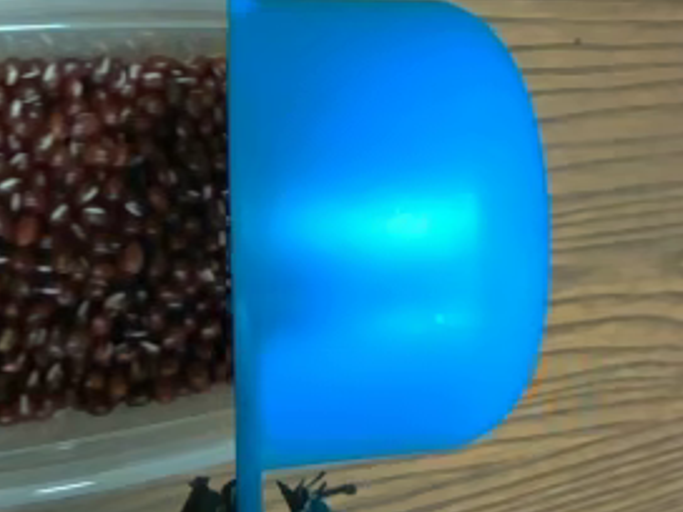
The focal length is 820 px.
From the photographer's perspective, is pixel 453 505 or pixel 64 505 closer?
pixel 64 505

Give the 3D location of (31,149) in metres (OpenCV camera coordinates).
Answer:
(-0.077, -0.027, 0.197)

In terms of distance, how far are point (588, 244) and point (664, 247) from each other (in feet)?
0.131

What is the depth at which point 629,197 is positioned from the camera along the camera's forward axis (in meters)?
0.343

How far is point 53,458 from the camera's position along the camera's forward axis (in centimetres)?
18.6

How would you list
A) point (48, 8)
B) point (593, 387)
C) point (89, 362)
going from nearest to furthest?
1. point (48, 8)
2. point (89, 362)
3. point (593, 387)

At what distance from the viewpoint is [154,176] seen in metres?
0.210

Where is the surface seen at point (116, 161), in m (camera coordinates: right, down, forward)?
(-0.058, -0.024, 0.205)

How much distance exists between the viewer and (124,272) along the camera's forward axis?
0.204 meters

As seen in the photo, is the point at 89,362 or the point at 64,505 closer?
the point at 89,362

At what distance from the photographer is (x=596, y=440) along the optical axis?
344 millimetres

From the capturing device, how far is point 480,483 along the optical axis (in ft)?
1.051

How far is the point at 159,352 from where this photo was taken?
0.685 ft

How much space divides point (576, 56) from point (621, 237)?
0.076 m

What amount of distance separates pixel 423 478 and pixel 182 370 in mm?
132

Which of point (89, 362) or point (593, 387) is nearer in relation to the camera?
point (89, 362)

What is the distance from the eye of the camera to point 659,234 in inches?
13.82

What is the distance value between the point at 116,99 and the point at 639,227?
0.753 feet

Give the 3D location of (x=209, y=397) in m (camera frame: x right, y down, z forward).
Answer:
(-0.035, 0.037, 0.213)

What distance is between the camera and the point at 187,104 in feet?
0.711

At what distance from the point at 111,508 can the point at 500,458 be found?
150mm

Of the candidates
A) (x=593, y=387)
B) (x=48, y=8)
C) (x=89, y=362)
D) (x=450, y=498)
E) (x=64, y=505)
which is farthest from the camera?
(x=593, y=387)

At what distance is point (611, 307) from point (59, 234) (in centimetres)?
23.3
